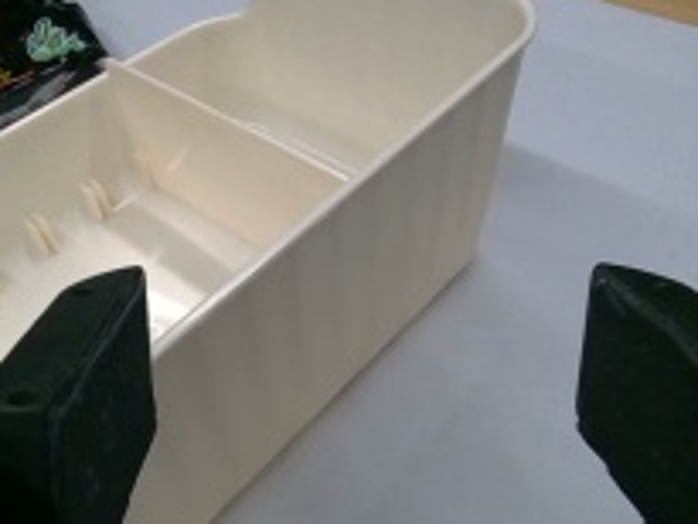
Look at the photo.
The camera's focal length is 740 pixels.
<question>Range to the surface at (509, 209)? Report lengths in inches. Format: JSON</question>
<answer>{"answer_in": 11.3}</answer>
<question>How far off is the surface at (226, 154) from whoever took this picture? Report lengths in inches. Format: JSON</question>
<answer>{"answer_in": 9.5}</answer>
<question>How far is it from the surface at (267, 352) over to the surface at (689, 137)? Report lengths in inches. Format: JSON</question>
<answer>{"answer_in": 8.9}</answer>
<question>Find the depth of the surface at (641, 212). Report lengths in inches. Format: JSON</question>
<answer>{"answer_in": 11.2}</answer>
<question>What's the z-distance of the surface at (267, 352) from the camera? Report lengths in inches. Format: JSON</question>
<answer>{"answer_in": 6.6}</answer>
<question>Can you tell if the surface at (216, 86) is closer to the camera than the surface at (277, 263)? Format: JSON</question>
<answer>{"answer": false}</answer>
